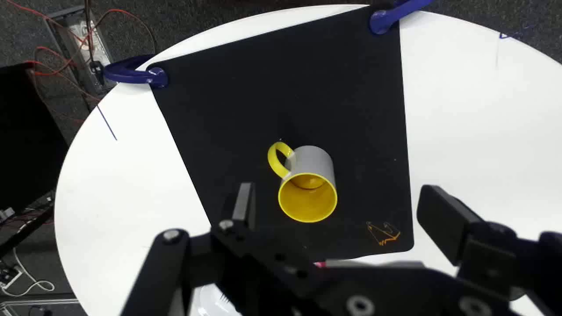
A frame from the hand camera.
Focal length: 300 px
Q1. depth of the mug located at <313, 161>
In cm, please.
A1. 43.7 cm

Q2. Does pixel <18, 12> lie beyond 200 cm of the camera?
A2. no

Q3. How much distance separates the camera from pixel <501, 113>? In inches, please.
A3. 17.1 in

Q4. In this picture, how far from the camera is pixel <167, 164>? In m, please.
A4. 0.537 m

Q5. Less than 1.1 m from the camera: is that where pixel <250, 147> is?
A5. yes

